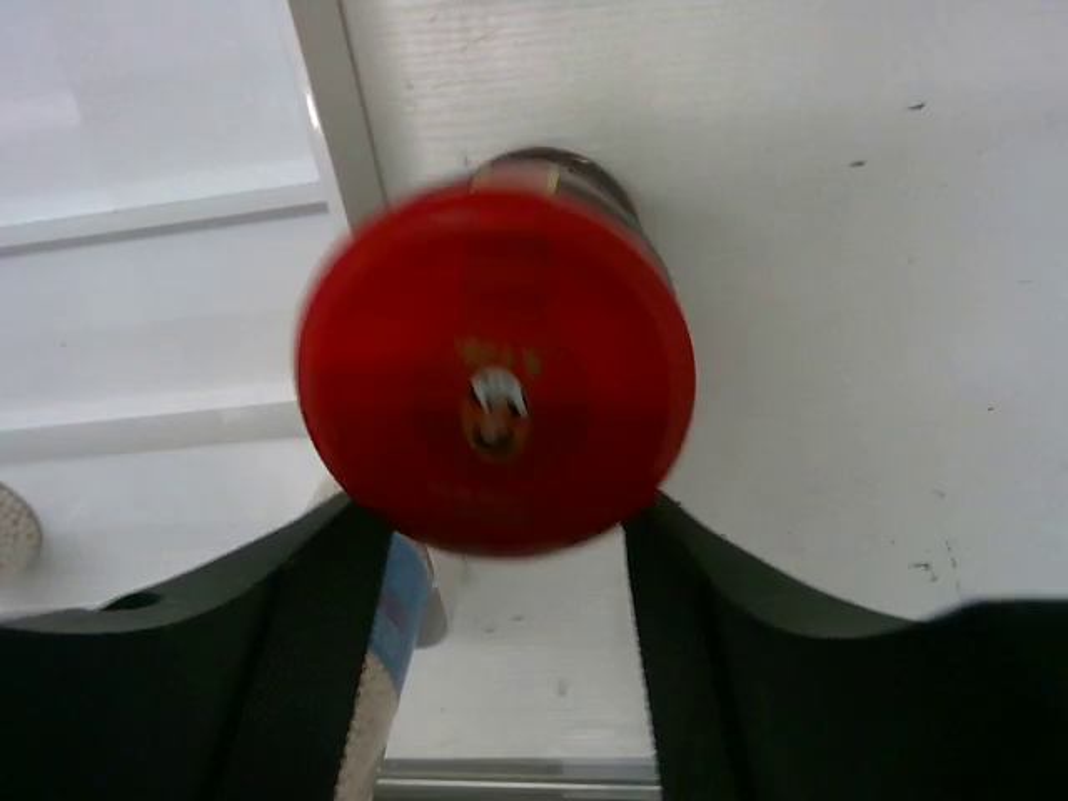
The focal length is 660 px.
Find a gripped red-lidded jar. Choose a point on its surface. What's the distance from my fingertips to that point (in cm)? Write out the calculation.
Where the fingertips would meet: pixel (506, 483), depth ≈ 14.9 cm
Gripped red-lidded jar: pixel (494, 354), depth ≈ 10.2 cm
Forward = object depth - fingertip depth = 10.2 - 14.9 = -4.7 cm
Right of the fingertips ≈ 0.0 cm
Down from the fingertips ≈ -2.5 cm
Distance = √(forward² + right² + down²) = √((-4.7)² + 0.0² + (-2.5)²) = 5.3 cm
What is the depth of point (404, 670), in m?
0.217
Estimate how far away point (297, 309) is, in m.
0.241
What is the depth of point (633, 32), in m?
0.196
